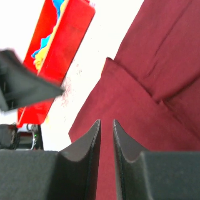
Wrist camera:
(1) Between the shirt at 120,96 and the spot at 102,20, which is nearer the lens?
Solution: the shirt at 120,96
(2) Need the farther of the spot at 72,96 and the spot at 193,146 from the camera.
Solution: the spot at 72,96
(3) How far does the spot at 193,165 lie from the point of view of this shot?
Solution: roughly 3.1 centimeters
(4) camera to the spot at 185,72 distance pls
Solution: roughly 18.7 centimeters
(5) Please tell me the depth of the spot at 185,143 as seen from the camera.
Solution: roughly 17.1 centimeters
